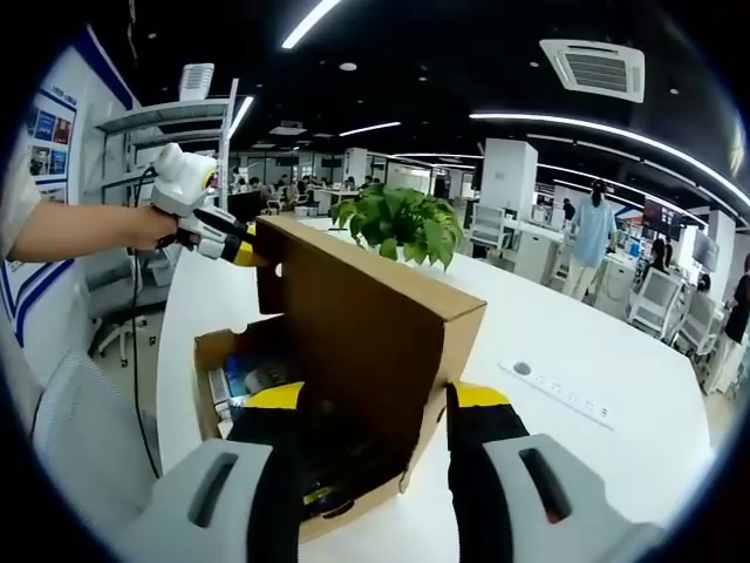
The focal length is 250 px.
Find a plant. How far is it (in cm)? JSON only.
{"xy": [404, 217], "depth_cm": 61.3}
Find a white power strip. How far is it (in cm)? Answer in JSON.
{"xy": [568, 398], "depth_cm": 31.0}
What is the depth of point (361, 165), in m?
5.677
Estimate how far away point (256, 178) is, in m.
5.255
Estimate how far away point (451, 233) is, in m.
0.673
